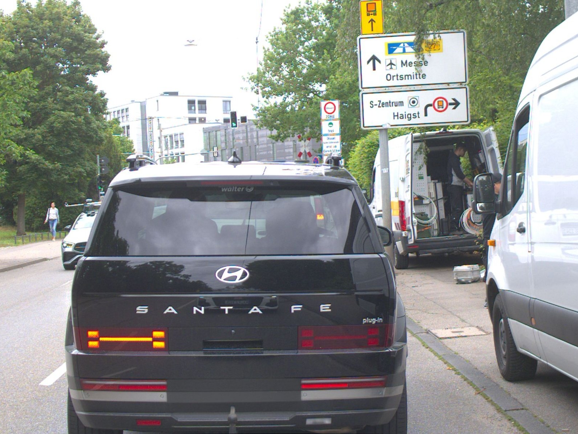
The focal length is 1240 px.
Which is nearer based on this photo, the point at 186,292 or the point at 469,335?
the point at 186,292

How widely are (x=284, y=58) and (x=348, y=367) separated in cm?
5819

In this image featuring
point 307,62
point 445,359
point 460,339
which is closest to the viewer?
point 445,359

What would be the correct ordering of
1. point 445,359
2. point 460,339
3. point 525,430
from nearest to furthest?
point 525,430
point 445,359
point 460,339

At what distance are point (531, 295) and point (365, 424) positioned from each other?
289 cm

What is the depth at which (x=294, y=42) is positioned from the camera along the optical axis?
202ft

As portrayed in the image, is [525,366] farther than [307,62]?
No

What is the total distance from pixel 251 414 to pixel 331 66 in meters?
56.1

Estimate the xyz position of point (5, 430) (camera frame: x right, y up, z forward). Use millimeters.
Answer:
(-1868, -1395, 8138)

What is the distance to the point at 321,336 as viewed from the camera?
6084 mm

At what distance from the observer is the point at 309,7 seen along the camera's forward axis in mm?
62305

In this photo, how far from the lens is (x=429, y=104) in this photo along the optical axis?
22831 mm

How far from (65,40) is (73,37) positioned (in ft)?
1.39

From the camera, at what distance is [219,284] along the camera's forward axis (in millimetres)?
5944

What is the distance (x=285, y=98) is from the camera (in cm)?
6215

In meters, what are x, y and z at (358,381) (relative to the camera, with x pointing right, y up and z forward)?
(0.34, -0.81, 6.14)

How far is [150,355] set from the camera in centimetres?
606

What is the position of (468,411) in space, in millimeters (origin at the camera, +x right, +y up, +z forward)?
(1279, -1373, 8825)

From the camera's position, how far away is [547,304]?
8335mm

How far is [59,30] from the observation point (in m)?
58.4

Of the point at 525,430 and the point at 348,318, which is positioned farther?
the point at 525,430

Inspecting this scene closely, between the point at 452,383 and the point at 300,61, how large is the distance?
52530mm

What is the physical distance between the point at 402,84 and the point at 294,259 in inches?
673
